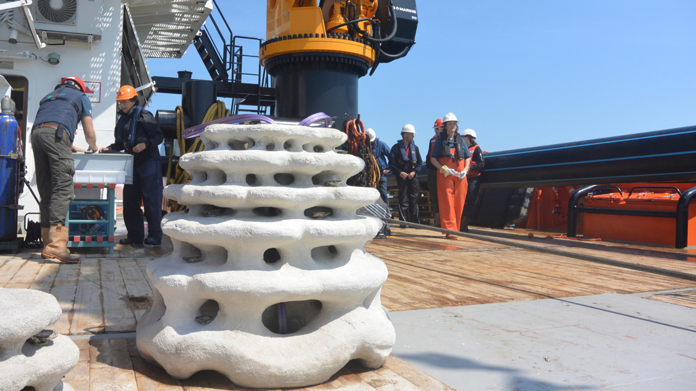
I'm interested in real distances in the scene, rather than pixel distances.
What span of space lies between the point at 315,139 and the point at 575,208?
6.78 metres

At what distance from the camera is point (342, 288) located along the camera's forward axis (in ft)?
6.05

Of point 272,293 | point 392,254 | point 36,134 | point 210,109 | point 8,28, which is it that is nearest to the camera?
point 272,293

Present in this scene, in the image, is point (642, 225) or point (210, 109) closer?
point (210, 109)

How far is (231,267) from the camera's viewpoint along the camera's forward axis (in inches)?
72.2

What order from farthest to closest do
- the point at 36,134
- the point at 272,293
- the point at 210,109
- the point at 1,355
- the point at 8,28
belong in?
the point at 8,28 → the point at 36,134 → the point at 210,109 → the point at 272,293 → the point at 1,355

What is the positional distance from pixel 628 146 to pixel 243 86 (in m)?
7.41

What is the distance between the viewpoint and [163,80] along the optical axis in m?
10.9

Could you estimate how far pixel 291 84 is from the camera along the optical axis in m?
4.79

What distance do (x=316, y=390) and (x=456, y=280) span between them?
7.23 feet

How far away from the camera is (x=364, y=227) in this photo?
6.61 ft

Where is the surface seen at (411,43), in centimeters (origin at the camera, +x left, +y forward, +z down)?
(-73, 577, -173)

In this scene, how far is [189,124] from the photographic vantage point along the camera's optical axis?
3.67 m

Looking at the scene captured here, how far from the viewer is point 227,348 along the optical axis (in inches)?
67.8

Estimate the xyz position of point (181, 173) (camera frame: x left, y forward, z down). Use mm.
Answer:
(1161, 3535, -150)

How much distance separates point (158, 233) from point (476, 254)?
133 inches

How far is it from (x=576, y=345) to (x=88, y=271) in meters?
3.25

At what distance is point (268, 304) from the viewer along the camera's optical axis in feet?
5.84

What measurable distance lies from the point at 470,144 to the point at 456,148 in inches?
53.6

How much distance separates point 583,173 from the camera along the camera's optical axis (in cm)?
678

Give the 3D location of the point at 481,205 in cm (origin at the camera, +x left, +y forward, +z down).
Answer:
(-270, 1030, 20)

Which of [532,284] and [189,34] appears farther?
[189,34]
